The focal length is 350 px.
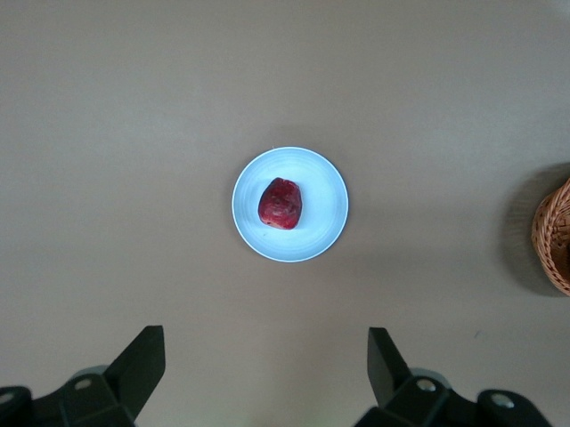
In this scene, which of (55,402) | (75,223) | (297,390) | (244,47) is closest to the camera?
(55,402)

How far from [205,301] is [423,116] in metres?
0.511

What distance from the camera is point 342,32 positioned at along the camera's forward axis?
0.577m

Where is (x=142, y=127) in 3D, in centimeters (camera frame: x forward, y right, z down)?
(59.4, -25.2, -15.5)

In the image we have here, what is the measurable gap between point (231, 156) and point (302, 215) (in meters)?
0.162

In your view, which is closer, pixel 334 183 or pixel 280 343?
pixel 334 183

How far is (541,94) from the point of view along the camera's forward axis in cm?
59.3

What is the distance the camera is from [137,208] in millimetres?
613

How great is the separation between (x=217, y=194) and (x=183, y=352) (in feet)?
1.012

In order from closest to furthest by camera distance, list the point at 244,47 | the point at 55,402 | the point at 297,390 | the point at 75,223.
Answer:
the point at 55,402 → the point at 244,47 → the point at 75,223 → the point at 297,390

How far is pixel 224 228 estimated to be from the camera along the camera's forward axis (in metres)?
0.619

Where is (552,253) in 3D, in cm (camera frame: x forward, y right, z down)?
(58.9, 45.6, 6.2)

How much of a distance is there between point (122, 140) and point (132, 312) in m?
0.315

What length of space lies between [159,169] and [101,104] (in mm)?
146

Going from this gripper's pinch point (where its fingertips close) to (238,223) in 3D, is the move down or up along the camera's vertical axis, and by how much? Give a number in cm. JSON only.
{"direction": "up", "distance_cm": 5.1}

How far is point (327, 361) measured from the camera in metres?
0.654

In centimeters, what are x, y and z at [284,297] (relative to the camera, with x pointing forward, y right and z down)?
(63.7, -0.6, 14.8)

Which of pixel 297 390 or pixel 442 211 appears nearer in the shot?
pixel 442 211

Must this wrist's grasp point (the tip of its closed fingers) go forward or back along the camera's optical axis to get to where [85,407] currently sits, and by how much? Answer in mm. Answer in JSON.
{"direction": "back", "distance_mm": 72}

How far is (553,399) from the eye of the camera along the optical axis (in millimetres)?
664

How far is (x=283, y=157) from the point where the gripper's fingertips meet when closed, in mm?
460

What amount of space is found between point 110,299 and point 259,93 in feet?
1.511

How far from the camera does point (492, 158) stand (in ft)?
1.989

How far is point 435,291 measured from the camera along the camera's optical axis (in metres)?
0.637

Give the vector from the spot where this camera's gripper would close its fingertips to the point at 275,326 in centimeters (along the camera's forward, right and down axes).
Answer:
(48.0, -1.2, 14.3)

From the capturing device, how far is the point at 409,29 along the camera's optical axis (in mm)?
577

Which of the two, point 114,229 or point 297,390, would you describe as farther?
point 297,390
